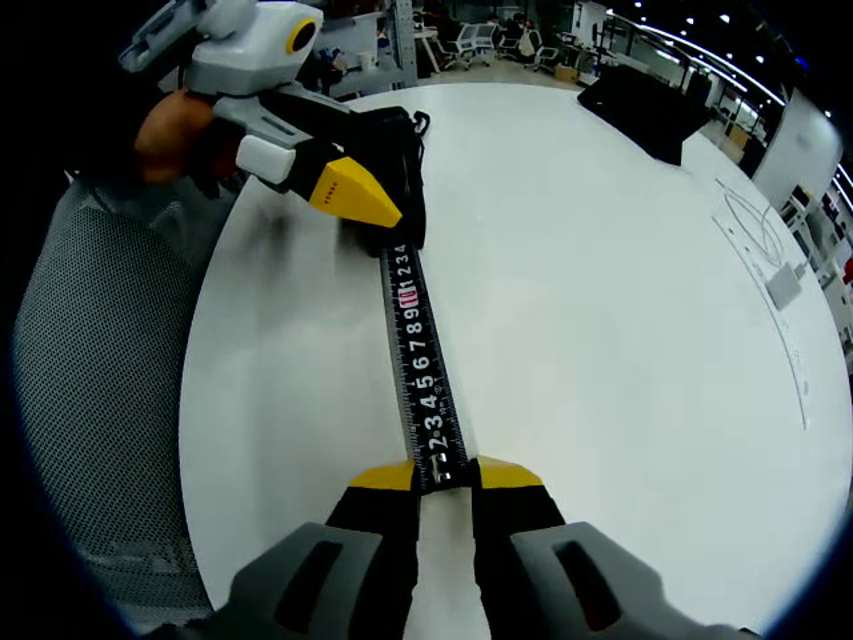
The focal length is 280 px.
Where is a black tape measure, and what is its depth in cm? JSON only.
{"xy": [436, 447], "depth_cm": 11.4}
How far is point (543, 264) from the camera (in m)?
0.178
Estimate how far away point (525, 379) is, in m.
0.143
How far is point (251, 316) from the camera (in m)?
0.171
